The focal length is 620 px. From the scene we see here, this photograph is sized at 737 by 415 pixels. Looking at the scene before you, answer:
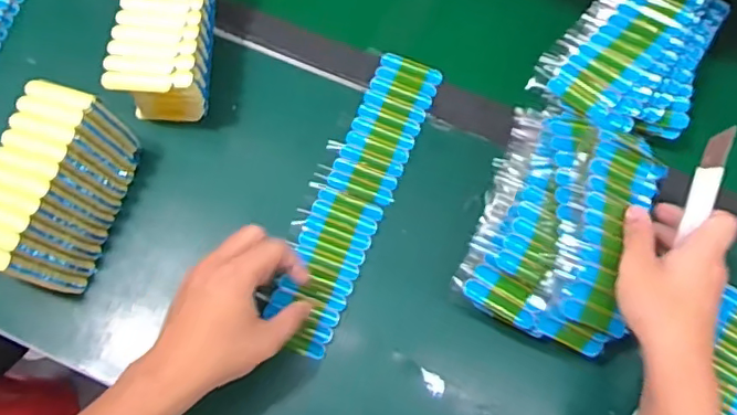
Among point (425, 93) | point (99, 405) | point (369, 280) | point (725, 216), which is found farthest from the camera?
point (425, 93)

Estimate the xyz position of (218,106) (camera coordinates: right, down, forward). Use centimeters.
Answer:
(-15.1, -10.1, 62.4)

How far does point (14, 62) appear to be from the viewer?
627 mm

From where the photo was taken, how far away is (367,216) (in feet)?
1.913

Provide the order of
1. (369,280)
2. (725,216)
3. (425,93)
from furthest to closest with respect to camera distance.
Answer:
1. (425,93)
2. (369,280)
3. (725,216)

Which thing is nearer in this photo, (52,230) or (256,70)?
(52,230)

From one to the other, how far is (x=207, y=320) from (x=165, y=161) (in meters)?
0.214

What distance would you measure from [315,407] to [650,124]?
15.57 inches

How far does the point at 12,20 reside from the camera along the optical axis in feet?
2.093

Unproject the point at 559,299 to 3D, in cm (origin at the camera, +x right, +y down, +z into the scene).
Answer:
(14.9, 7.2, 49.3)

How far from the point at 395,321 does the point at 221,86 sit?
29.2 cm

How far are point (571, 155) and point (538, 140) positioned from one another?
3.1 cm

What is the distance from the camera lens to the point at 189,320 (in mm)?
446

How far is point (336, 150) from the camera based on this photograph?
0.605 metres

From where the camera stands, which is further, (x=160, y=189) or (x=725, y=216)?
(x=160, y=189)

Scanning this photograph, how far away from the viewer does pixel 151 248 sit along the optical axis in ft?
1.912

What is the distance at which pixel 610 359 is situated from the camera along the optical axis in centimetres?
52.9

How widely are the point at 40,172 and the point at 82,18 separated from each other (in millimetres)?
203

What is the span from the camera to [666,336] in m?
0.440

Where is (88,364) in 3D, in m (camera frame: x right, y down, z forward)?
(-0.254, 0.143, 0.554)

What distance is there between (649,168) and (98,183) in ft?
1.552

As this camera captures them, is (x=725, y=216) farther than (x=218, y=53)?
No

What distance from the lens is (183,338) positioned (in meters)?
0.443
